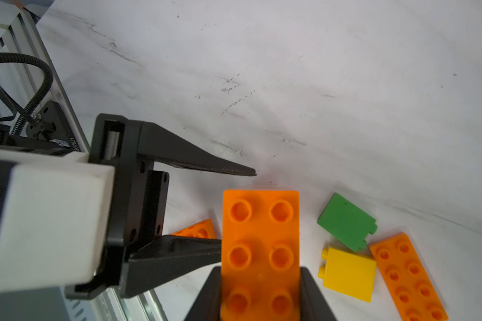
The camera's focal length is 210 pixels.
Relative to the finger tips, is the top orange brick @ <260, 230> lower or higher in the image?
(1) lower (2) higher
(2)
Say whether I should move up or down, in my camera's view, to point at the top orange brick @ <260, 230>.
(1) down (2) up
(2)
